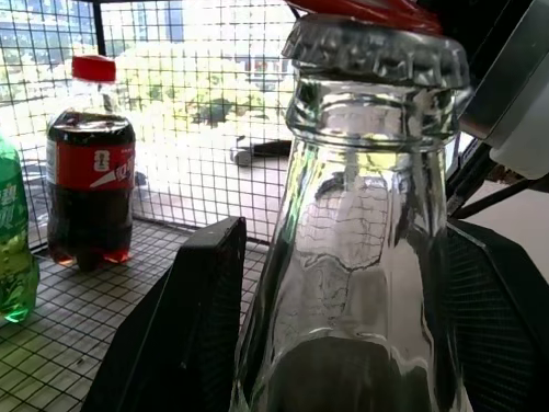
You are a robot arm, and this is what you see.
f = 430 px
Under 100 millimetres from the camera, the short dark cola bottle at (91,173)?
No.
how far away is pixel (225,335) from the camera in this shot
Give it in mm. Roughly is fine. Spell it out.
Eighty-two millimetres.
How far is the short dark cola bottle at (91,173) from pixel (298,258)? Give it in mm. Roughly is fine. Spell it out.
Two hundred sixty-three millimetres.
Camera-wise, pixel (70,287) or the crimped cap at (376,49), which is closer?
The crimped cap at (376,49).
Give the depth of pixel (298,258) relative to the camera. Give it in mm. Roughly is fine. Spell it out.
Eighty millimetres.
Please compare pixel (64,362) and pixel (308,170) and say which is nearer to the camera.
Pixel (308,170).
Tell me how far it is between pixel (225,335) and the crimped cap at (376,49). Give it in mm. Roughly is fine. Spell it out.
Fifty-six millimetres.
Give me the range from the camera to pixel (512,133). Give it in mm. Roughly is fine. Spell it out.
Ninety-five millimetres.
